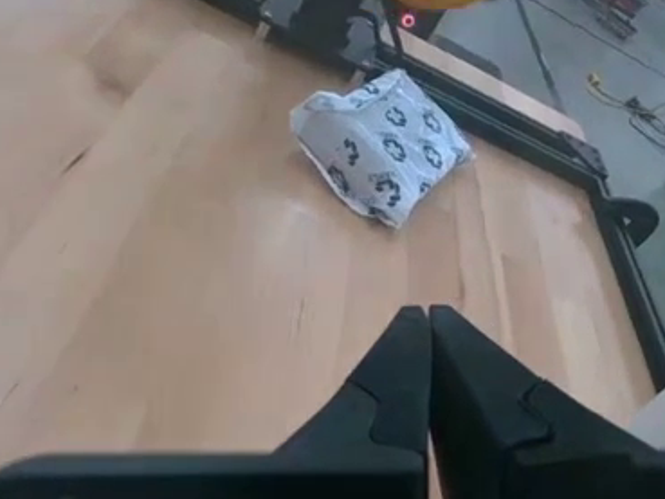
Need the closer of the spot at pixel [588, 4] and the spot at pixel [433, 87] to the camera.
I'd say the spot at pixel [433, 87].

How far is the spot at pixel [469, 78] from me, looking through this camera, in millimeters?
Close to 755 mm.

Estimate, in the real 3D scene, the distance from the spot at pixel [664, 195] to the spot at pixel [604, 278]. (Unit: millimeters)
I get 3193 mm.

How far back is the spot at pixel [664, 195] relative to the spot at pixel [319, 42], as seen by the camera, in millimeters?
2678 mm, approximately.

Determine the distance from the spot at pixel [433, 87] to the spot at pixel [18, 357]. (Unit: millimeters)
Looks like 505 mm.

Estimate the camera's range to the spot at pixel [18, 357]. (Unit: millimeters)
It's about 280 mm away.

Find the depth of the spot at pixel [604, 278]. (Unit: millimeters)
Roughly 565 mm.

